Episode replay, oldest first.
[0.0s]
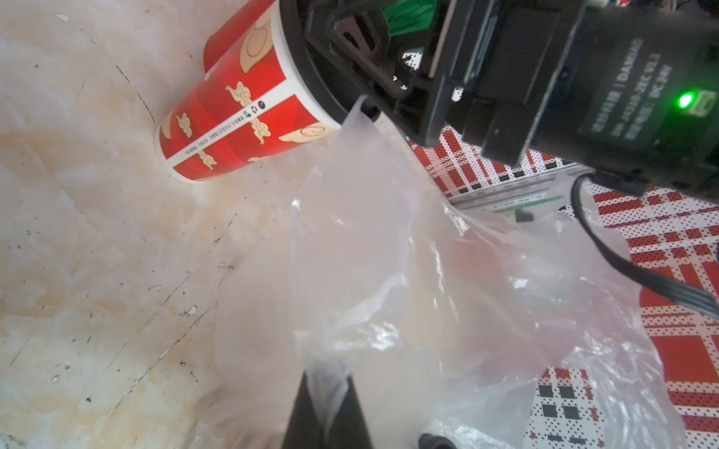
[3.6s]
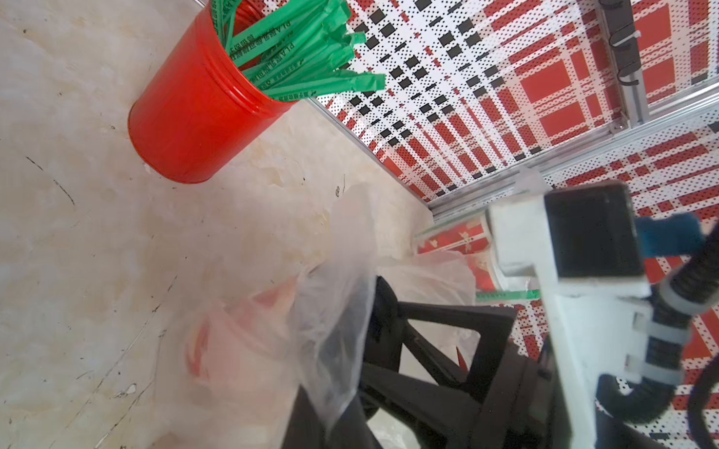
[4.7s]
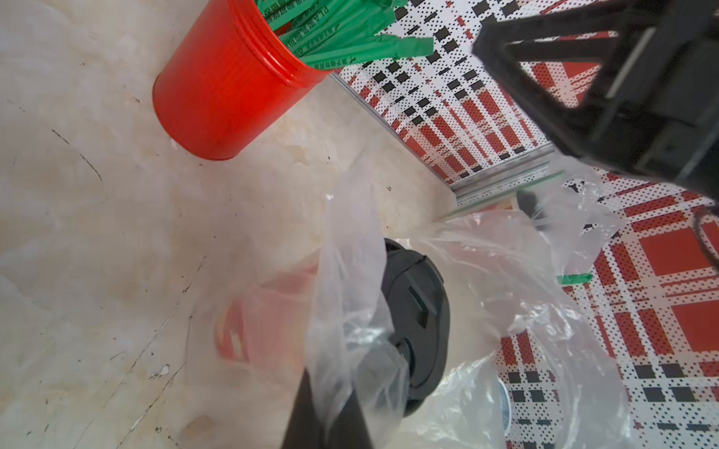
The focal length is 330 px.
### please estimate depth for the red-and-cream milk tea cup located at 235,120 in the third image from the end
0.196m, roughly.

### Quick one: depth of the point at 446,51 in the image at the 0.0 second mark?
It's 0.103m away.

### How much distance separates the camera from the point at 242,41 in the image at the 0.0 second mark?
It's roughly 0.179m from the lens.

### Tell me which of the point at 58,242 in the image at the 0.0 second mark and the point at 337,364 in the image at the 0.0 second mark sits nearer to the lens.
The point at 337,364 in the image at the 0.0 second mark, it seems.

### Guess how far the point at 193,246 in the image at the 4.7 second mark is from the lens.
Its depth is about 0.282m.

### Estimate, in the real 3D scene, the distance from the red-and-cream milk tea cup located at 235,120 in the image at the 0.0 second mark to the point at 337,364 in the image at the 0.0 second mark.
Roughly 0.161m.

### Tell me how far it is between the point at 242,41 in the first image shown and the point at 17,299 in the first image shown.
Looks like 0.186m.

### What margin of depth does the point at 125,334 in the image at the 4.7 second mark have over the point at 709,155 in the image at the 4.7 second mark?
I'd say 0.076m.

